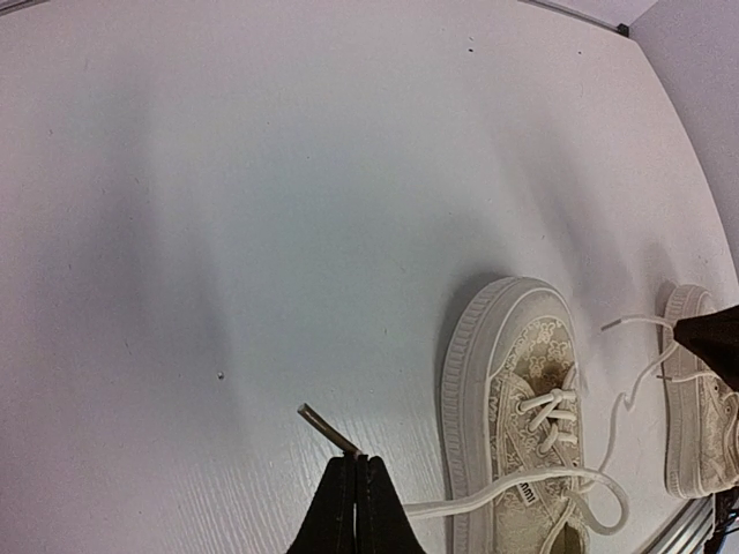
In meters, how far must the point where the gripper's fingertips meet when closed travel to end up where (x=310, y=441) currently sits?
0.147

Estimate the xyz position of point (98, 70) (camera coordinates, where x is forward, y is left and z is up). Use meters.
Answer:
(0.241, 0.210, 0.160)

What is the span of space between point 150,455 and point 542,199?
1.209 feet

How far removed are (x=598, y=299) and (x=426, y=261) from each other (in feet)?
0.614

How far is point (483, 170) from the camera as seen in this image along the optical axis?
31.8 cm

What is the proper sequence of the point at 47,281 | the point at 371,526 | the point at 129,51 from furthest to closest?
the point at 129,51
the point at 47,281
the point at 371,526

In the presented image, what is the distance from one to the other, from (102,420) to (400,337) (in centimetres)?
20.2

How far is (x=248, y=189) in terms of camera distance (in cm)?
25.5

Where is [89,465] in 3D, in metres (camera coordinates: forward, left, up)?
(0.182, 0.167, -0.121)

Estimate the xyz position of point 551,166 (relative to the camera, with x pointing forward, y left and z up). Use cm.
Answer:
(34.7, -18.8, 10.1)

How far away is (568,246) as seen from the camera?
0.328 meters

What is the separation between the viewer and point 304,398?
0.233m

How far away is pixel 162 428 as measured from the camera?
203 mm

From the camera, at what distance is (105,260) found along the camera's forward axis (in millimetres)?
216

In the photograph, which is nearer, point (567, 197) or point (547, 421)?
point (547, 421)

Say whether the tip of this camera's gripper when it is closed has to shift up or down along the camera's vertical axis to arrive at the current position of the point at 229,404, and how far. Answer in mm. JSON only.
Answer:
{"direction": "down", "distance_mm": 29}

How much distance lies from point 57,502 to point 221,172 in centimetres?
25.0

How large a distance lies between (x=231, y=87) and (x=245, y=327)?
0.597 ft

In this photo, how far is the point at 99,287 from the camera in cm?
21.1

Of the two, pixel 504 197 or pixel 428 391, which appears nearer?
pixel 428 391

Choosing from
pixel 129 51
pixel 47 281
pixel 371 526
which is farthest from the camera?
pixel 129 51

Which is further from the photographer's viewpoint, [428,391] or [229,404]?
[428,391]

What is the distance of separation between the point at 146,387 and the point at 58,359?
6.3cm

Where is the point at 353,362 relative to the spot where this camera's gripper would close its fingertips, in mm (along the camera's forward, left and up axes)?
(154, 4, -8)

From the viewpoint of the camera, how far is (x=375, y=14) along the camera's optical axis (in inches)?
13.14

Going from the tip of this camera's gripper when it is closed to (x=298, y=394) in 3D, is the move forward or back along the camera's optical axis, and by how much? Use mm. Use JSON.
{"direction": "forward", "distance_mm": 139}

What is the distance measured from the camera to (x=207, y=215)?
0.795 ft
